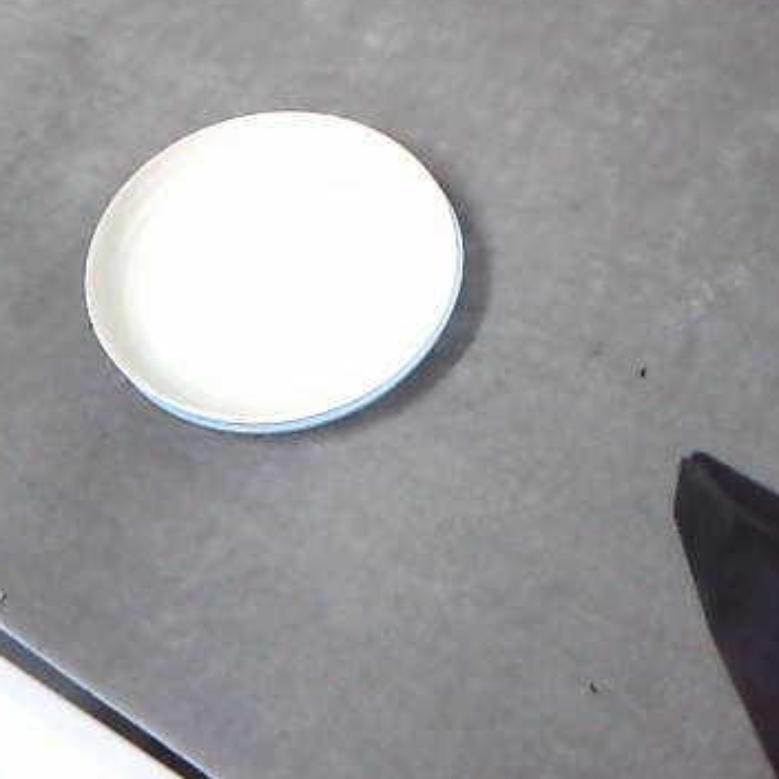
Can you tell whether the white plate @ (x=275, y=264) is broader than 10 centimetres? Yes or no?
Yes
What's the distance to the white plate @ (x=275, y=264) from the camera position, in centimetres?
56.2 centimetres
